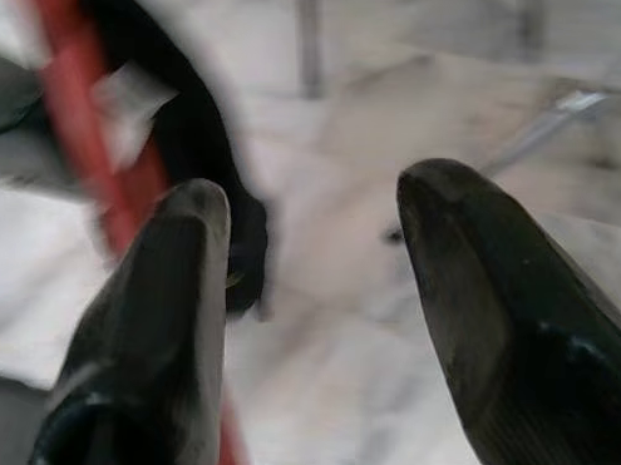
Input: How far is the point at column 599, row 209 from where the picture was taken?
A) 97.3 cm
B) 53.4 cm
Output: A) 97.3 cm
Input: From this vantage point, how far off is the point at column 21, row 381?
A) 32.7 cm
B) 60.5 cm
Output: A) 32.7 cm
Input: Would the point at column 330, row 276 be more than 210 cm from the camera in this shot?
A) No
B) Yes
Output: A) No
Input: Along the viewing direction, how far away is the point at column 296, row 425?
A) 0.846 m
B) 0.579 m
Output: A) 0.846 m
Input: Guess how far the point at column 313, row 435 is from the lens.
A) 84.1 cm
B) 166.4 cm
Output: A) 84.1 cm
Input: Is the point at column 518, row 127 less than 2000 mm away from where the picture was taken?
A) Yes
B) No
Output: A) Yes
